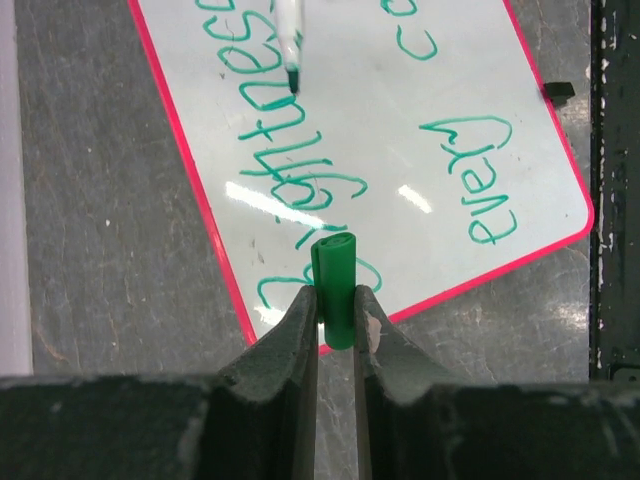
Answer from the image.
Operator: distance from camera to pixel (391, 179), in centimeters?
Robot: It's about 29.7 centimeters away.
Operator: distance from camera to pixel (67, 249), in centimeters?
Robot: It's about 59.7 centimeters away.
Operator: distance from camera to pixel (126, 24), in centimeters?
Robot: It's about 54.6 centimeters away.
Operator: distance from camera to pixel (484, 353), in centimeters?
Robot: It's about 40.6 centimeters away.
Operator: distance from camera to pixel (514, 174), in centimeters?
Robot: It's about 32.9 centimeters away.
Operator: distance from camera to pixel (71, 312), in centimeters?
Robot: It's about 59.9 centimeters away.
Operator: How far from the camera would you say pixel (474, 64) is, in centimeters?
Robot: Pixel (474, 64) sits about 33.9 centimeters away.
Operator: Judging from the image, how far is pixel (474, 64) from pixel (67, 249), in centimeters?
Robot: Best guess: 55.2 centimeters.
